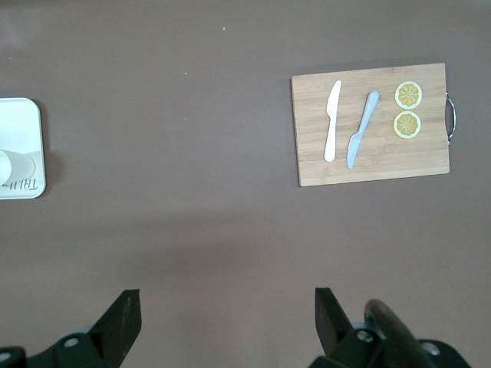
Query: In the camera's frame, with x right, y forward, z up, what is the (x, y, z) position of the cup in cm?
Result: (-46.9, 60.1, 3.5)
